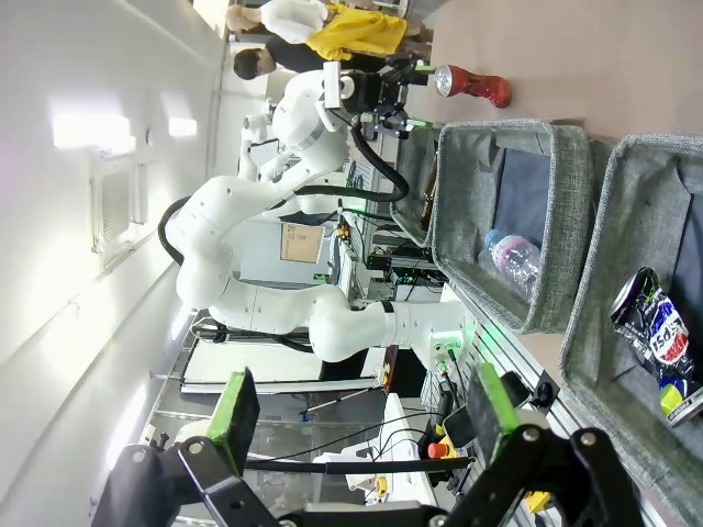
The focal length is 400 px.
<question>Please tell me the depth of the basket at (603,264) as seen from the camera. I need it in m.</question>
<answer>0.29 m.</answer>
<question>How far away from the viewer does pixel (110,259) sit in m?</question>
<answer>2.67 m.</answer>
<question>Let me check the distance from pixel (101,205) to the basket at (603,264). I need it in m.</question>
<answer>3.01 m.</answer>
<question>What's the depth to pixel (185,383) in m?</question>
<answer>3.43 m.</answer>
